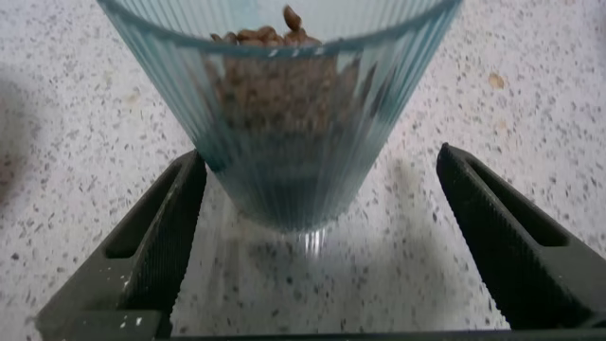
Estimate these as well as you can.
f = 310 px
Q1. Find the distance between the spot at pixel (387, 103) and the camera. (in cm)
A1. 7.4 centimetres

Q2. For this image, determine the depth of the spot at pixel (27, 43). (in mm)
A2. 218 millimetres

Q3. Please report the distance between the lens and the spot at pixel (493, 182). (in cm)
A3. 9.4 centimetres

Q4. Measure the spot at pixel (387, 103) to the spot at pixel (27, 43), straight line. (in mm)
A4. 269 millimetres

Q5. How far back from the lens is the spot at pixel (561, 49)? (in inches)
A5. 8.0 inches

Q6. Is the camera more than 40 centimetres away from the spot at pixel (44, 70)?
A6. no

